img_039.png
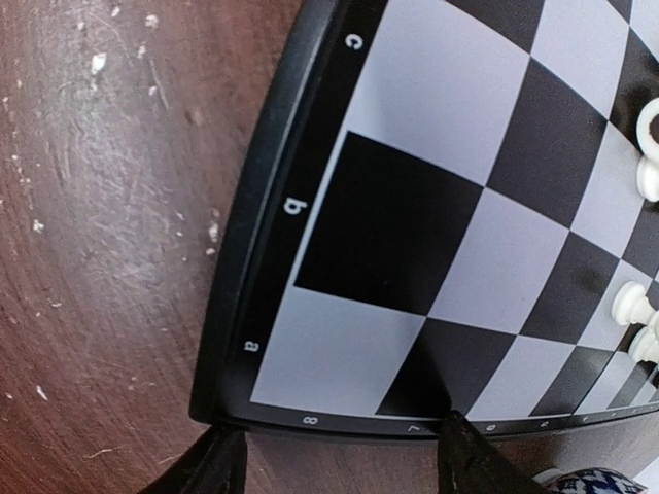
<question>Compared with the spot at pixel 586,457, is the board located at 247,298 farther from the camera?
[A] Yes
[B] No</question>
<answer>B</answer>
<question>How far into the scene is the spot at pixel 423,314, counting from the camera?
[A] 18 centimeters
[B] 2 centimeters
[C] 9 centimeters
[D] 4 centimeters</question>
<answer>C</answer>
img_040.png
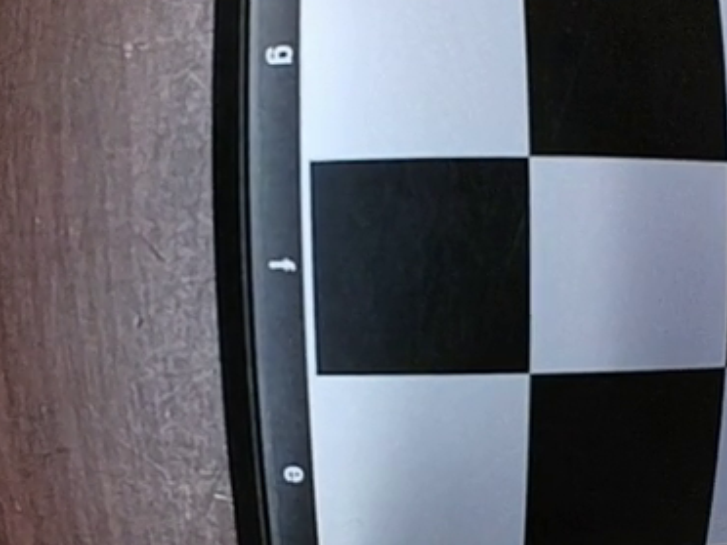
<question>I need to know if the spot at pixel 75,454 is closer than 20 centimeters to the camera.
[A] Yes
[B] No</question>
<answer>A</answer>
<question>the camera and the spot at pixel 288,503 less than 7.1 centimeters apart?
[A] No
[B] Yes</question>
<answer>A</answer>
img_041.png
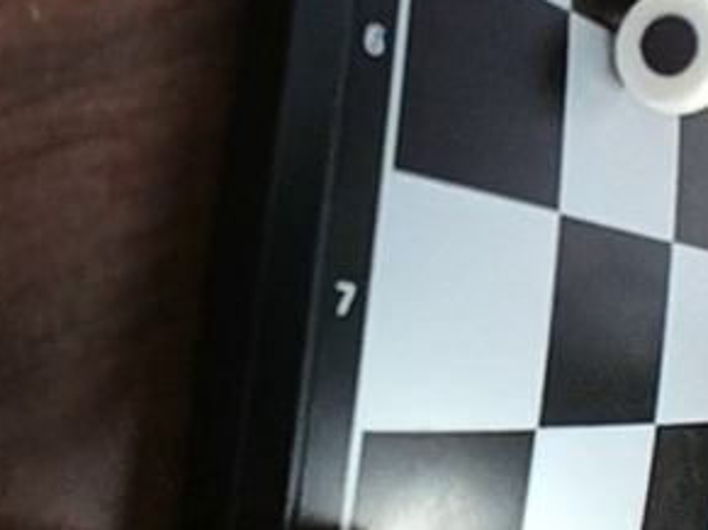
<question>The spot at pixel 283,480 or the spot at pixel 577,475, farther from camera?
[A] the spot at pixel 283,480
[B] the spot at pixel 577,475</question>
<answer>B</answer>
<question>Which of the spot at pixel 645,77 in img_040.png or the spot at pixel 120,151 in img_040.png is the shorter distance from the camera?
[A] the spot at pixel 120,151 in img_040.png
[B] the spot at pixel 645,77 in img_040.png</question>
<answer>B</answer>
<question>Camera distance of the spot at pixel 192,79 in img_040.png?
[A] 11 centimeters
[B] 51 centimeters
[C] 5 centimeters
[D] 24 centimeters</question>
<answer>A</answer>
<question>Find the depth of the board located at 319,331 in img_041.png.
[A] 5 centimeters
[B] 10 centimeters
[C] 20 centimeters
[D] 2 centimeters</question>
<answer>B</answer>
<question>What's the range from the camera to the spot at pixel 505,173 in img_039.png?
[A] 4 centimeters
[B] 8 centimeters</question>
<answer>B</answer>
